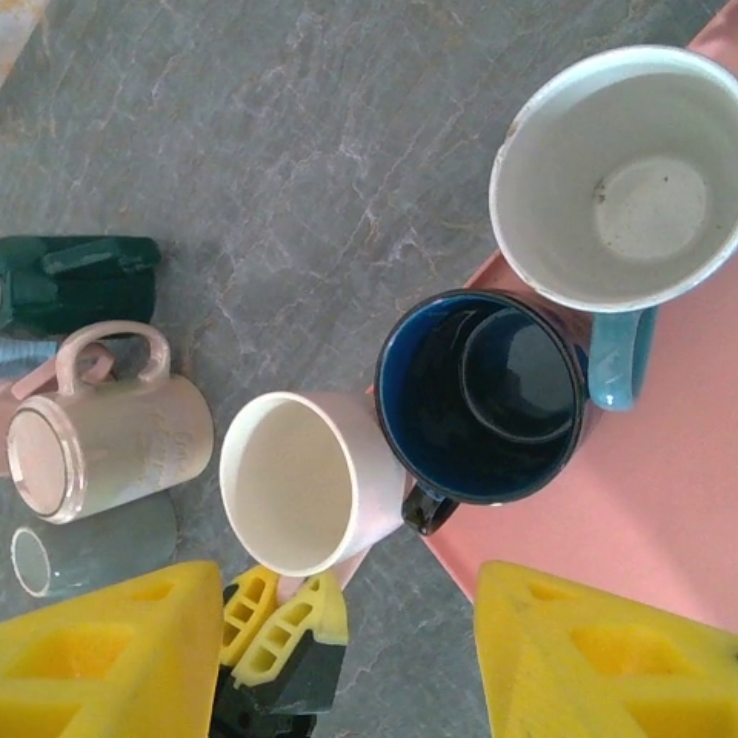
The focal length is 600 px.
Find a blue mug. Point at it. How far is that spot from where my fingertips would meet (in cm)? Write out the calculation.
Where the fingertips would meet: pixel (349, 590), depth ~ 9.3 cm
Blue mug: pixel (483, 408), depth ~ 31.0 cm
Forward = object depth - fingertip depth = 31.0 - 9.3 = 21.7 cm
Right of the fingertips ~ 7.0 cm
Down from the fingertips ~ -1.2 cm
Distance = sqrt(forward**2 + right**2 + down**2) = sqrt(21.7**2 + 7.0**2 + (-1.2)**2) = 22.8 cm
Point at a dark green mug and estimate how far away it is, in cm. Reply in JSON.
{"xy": [31, 285], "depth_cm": 40.0}
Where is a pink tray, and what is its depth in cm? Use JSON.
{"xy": [691, 508], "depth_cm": 28.1}
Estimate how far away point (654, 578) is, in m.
0.294
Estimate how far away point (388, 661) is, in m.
0.392
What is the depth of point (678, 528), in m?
0.285
